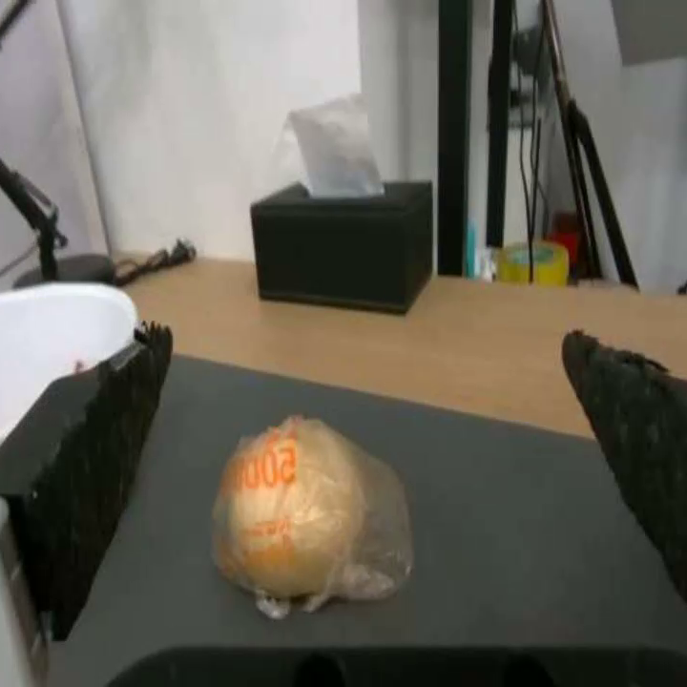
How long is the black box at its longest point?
22.4 cm
